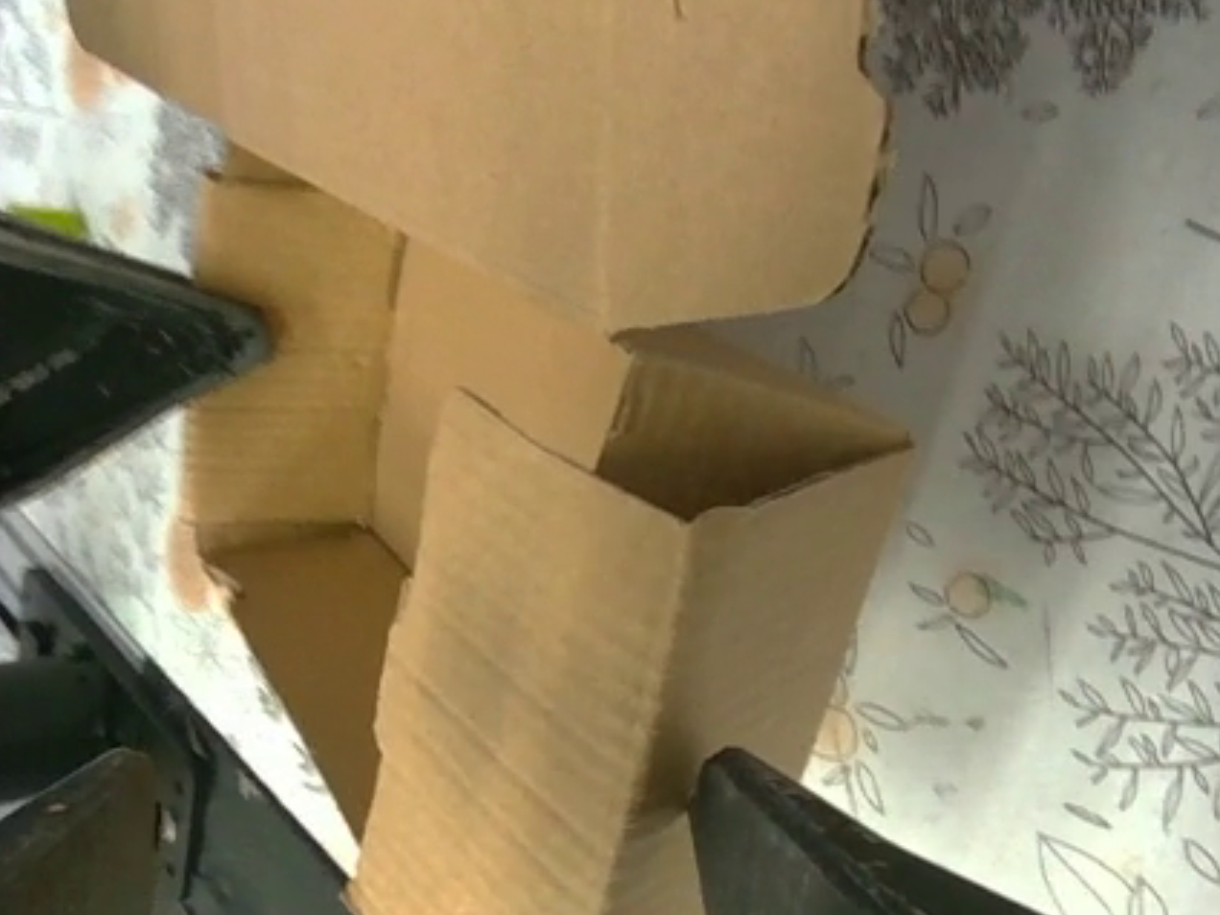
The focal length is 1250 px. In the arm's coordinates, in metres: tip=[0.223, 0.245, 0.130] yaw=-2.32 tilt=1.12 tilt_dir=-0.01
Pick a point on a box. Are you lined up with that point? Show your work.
Box: at (533, 525)
Where the gripper would land if lowered vertically: (528, 751)
Offset right in the picture: about 0.002 m
Offset up in the picture: about 0.029 m
Picture right, in the arm's axes = (cos(yaw), sin(yaw)) = (cos(-2.32), sin(-2.32)) = (-0.681, -0.732)
Picture up, in the arm's axes = (-sin(yaw), cos(yaw)) = (0.732, -0.681)
Move = offset right * picture right + offset up * picture up = 0.002 * (-0.681, -0.732) + 0.029 * (0.732, -0.681) = (0.020, -0.021) m
New position = tip + move = (0.223, 0.245) + (0.020, -0.021) = (0.243, 0.224) m
Distance to move = sqrt(0.020^2 + (-0.021)^2) = 0.029 m
Lined up (within 0.02 m)? 0.029 >= 0.02, so no
